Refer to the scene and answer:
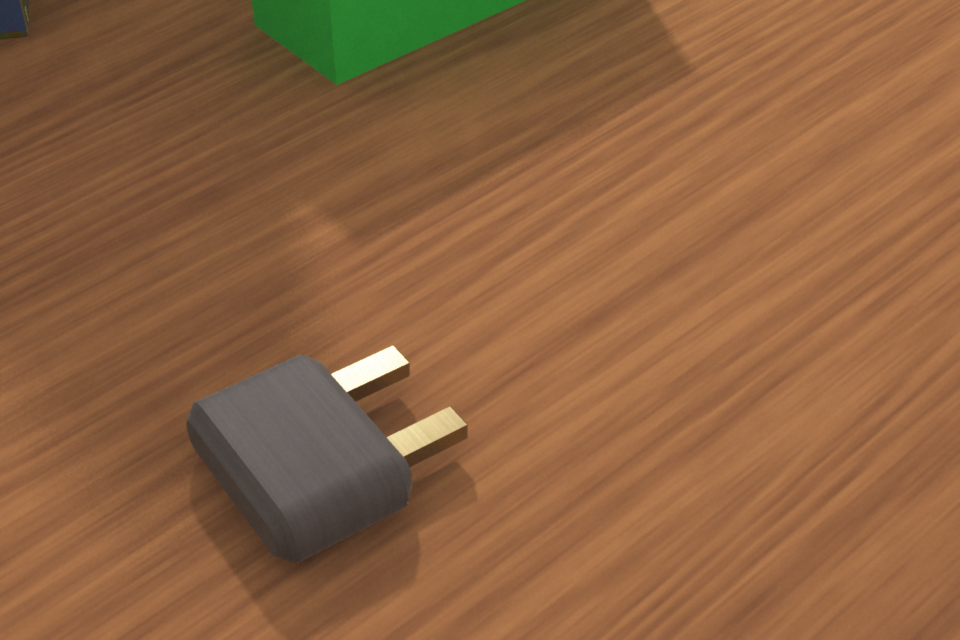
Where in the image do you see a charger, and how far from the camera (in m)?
(314, 450), 0.298 m

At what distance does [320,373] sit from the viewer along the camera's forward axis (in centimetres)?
31.4

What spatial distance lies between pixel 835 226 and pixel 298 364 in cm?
13.8

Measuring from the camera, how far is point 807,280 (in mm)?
356

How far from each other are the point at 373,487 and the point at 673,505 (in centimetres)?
6.0

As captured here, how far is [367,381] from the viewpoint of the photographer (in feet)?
1.048

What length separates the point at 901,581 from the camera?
11.47 inches

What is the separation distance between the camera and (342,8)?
1.325 feet

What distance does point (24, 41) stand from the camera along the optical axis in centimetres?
43.5

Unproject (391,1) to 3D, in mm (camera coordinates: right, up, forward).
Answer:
(-24, 86, 414)

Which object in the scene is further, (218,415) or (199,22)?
(199,22)

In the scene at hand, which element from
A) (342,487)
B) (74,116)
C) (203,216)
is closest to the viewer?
(342,487)

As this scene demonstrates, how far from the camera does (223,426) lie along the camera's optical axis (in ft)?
0.995

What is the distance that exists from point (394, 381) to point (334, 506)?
0.137 ft

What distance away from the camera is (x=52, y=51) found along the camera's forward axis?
0.431 meters

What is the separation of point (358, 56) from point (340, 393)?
0.137 meters

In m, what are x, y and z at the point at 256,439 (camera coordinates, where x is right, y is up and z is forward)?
(-0.044, -0.023, 0.301)

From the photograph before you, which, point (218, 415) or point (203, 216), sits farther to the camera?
point (203, 216)
